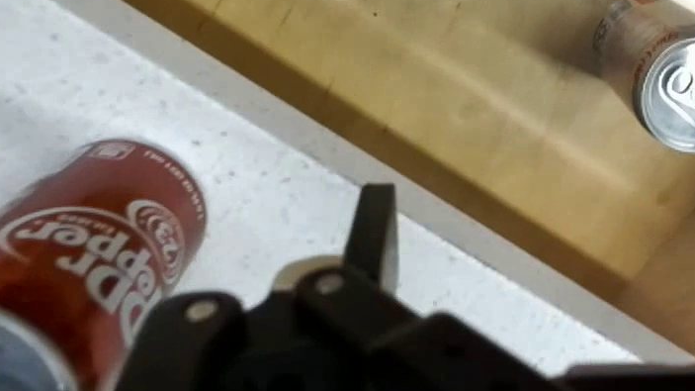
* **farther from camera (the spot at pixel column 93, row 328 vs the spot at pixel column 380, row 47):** spot at pixel column 380, row 47
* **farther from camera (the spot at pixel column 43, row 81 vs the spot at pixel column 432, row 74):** spot at pixel column 432, row 74
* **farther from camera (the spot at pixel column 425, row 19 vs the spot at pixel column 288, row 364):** spot at pixel column 425, row 19
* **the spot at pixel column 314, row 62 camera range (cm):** 41
